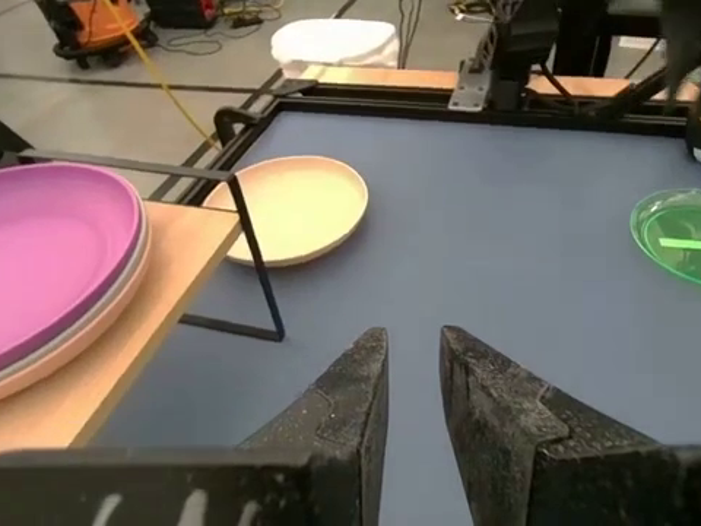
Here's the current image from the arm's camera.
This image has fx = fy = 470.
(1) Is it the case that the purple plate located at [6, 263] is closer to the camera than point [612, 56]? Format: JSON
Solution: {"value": true}
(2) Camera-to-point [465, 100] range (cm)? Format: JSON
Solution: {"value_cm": 72.5}
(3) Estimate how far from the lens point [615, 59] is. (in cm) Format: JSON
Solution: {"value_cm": 89.5}
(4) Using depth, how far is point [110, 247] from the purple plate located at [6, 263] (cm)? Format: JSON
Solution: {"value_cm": 6.8}
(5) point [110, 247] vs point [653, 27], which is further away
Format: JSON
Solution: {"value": "point [653, 27]"}
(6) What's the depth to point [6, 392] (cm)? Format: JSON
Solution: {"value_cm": 24.6}
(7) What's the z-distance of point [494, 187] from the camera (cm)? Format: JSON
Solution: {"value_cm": 59.0}
